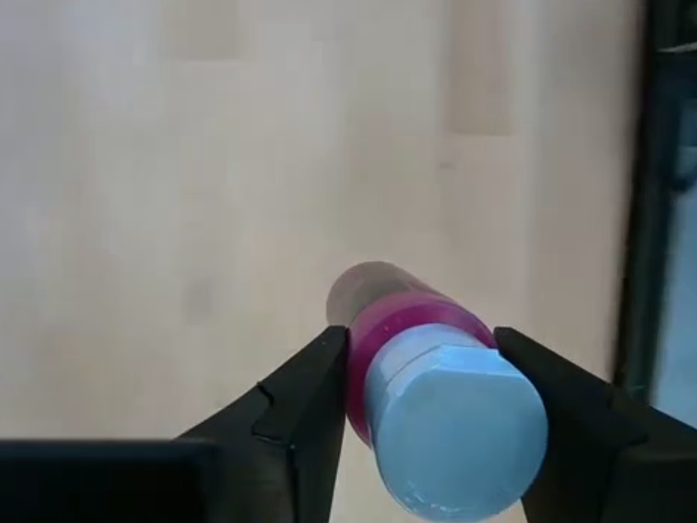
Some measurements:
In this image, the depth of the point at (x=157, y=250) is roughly 10.4in.
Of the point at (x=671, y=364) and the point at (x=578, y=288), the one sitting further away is the point at (x=671, y=364).
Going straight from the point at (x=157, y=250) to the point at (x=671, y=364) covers 50.6in.
